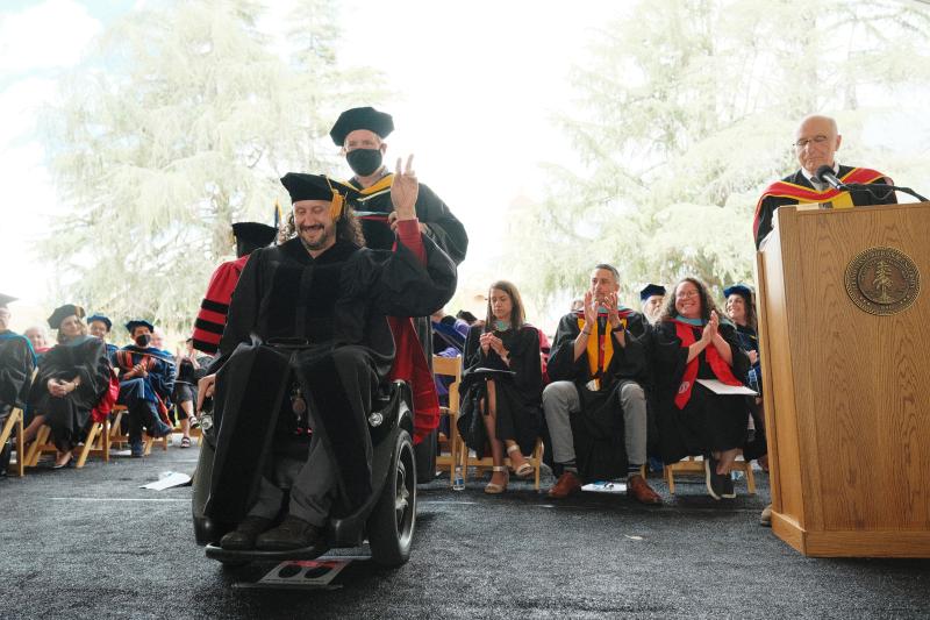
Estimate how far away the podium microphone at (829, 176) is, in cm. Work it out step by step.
Edges: (812, 177), (846, 185)
Real size across the line of sight ~ 12.3 cm
Size in pixels = sqrt((846 - 812)**2 + (185 - 177)**2) = 35 px
Focal length ~ 770 px
Distance = focal length * real size / size in pixels = 770 * 12.3 / 35 = 270.6 cm
